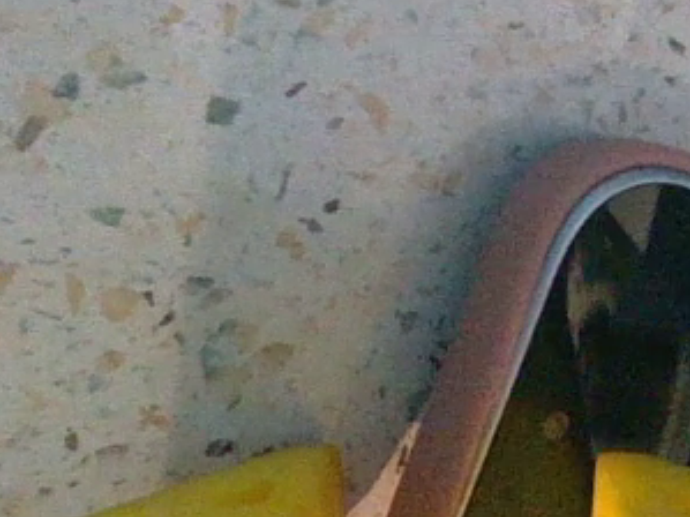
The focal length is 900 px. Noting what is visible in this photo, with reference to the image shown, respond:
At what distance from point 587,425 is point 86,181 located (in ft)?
0.185

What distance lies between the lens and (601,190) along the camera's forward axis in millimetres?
88

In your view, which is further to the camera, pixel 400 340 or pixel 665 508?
pixel 400 340

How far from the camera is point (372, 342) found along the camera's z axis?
0.312 ft

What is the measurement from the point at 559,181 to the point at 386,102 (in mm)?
19

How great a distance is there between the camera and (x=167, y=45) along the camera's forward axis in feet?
0.263

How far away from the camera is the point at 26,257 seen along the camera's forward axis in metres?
0.081

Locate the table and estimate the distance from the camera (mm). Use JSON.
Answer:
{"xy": [15, 12], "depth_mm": 75}

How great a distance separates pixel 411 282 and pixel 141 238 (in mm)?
28

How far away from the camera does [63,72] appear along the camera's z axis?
0.078 meters

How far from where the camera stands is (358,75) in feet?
0.284

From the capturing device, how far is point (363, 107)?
0.087 metres

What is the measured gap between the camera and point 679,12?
0.317 ft

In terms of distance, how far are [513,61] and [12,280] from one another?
52 mm

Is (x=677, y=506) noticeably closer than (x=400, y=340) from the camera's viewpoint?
Yes

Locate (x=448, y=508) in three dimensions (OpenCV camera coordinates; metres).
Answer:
(0.011, 0.025, 0.091)

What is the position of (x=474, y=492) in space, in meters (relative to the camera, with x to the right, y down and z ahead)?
(0.013, 0.024, 0.094)
